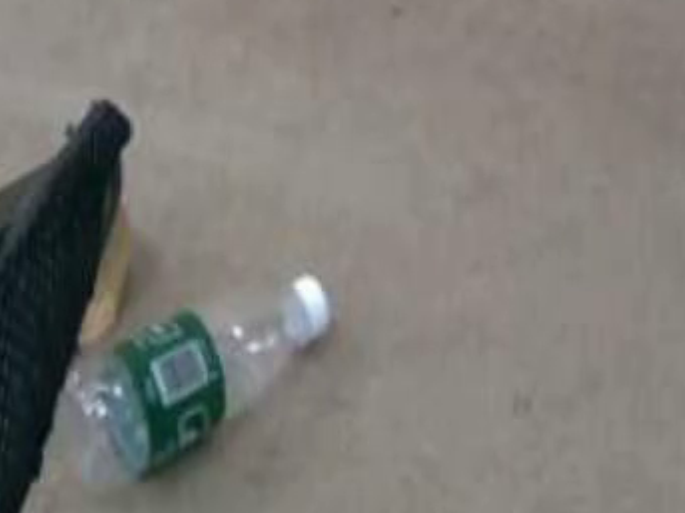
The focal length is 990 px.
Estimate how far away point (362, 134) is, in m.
0.84
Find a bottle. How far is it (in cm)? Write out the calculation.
Location: (142, 402)
Endpoints: (78, 437), (330, 306)
Size in pixels = √((330 - 78)² + (437 - 306)²) = 284 px
Actual size ≈ 17.1 cm
Distance from the camera = focal length · actual size / size in pixels = 990 · 17.1 / 284 = 59.6 cm
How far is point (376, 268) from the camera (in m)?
0.73
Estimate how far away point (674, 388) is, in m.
0.68
